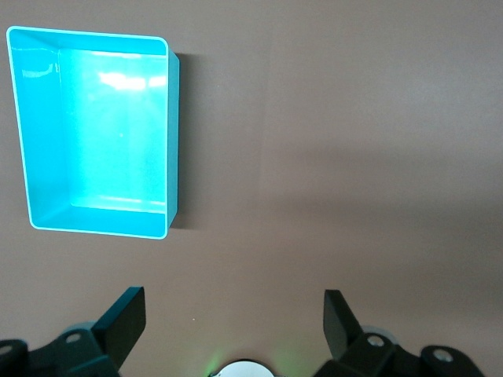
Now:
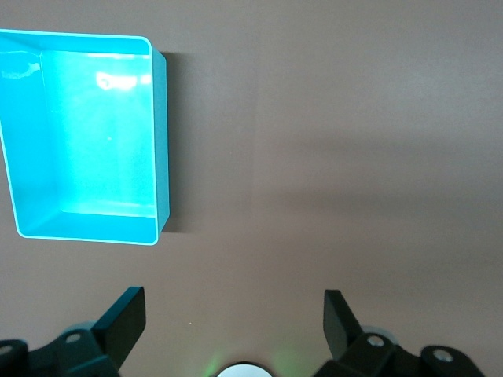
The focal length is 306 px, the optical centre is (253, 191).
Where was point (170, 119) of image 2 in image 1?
[181, 118]
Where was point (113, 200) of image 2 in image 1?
[123, 196]
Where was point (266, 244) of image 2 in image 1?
[271, 242]
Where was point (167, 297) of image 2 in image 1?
[172, 292]
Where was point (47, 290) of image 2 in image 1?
[54, 284]
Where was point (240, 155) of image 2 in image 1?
[247, 155]
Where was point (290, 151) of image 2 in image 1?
[296, 152]
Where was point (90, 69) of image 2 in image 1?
[106, 68]
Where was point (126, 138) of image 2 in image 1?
[137, 136]
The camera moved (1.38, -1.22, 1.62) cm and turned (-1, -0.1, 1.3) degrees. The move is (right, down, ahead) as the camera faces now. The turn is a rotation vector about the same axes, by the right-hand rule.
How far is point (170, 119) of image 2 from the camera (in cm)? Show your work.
Same point in image 1: (181, 118)
Lens distortion: small
Corrected for the turn = (181, 118) rotated by (1, 0.1, -1.3) degrees = (180, 114)
Parallax in x = 180 - 170 = 10 px
Pixels from centre = 180 - 253 = -73 px
Depth = (focal length × move right - pixels from centre × move ahead) / parallax = (306 × 1.38 - (-73) × 1.62) / 10 = (422.28 - (-118.26)) / 10 = 540.54 / 10 = 54.1 cm
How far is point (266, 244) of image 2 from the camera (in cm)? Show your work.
Same point in image 1: (271, 242)
Lens distortion: small
Corrected for the turn = (271, 242) rotated by (1, 0.1, -1.3) degrees = (273, 236)
Parallax in y = 236 - 244 = -8 px, too small to triangulate
Depth by eye ≈ 60.8 cm
